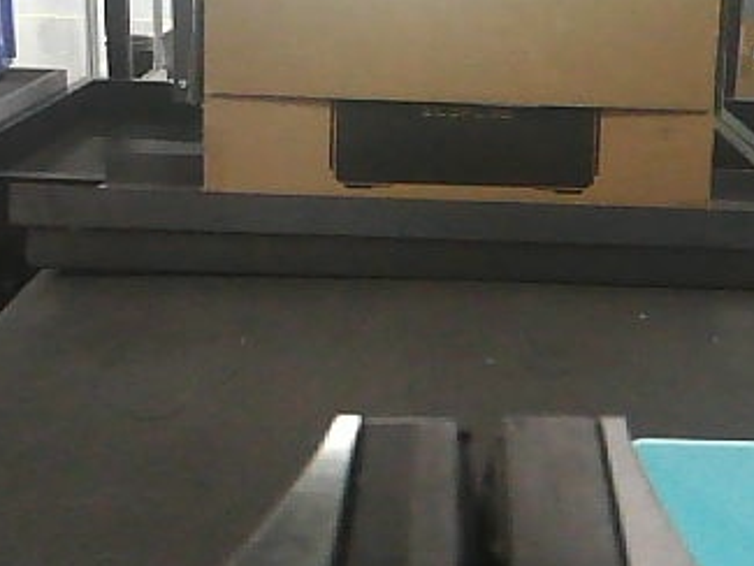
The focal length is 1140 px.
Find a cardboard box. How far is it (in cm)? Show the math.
Pixel: (360, 68)
Edge pixels: (205, 68), (713, 89)
Size in pixels = sqrt((713 - 205)^2 + (89 - 68)^2) = 508 px
True size ≈ 44.6 cm
Depth = focal length * true size / size in pixels = 1140 * 44.6 / 508 = 100.1 cm
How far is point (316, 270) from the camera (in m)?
1.017
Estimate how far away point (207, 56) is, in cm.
98.0
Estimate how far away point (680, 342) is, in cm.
92.8
